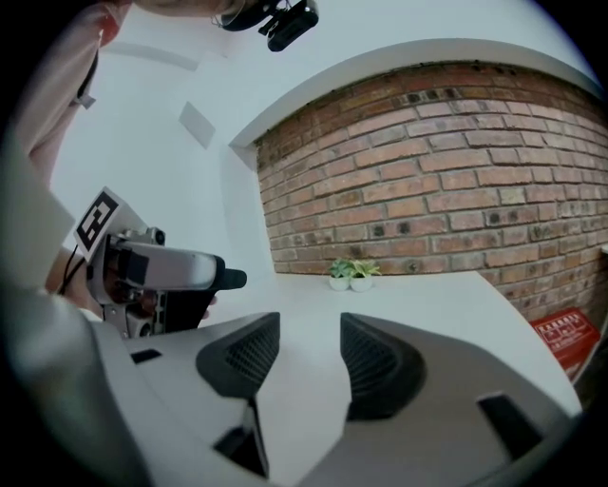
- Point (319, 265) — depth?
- roughly 0.568 m
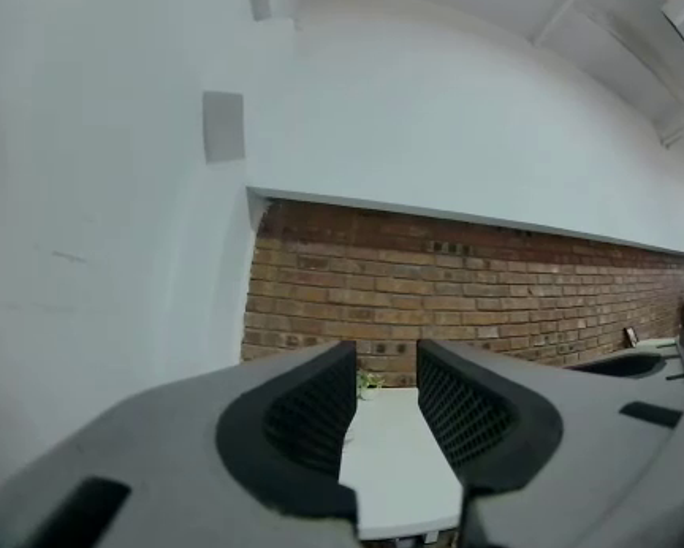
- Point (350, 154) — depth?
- roughly 0.808 m
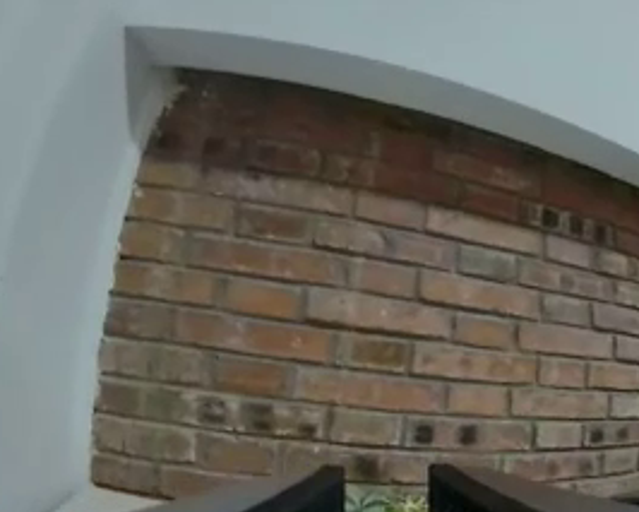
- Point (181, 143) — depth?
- roughly 0.599 m
